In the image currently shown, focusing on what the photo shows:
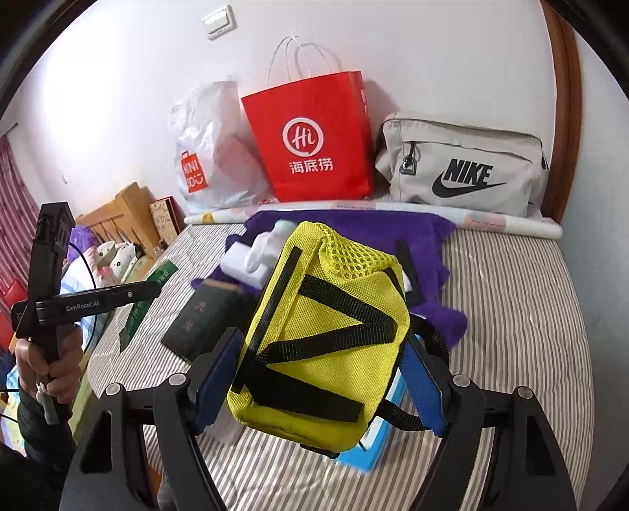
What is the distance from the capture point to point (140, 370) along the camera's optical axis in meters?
0.303

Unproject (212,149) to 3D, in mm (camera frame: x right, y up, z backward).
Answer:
(-229, 254, -441)

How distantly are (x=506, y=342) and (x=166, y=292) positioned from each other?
1.946 feet

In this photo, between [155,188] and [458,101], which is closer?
[458,101]

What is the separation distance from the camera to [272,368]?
93 millimetres

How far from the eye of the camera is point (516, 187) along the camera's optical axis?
31.0cm

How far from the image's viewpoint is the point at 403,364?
0.320 ft

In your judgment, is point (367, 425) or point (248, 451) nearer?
point (367, 425)

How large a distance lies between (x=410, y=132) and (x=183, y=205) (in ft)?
2.769

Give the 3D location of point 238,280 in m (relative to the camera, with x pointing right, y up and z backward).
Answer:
(-0.127, -0.019, -0.369)

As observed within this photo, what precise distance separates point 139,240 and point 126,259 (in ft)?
0.470

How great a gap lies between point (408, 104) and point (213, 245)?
1.768 ft

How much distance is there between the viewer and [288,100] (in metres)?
0.377

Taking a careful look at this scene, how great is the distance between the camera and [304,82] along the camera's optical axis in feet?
1.137

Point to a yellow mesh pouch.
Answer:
[326,334]

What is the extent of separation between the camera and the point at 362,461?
143mm

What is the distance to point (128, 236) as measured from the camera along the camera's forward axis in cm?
102.0

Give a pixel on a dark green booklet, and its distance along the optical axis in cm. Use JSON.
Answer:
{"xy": [205, 318], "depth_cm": 27.5}

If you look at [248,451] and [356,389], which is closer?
[356,389]

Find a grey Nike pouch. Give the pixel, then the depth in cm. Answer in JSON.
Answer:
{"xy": [464, 165], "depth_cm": 33.9}
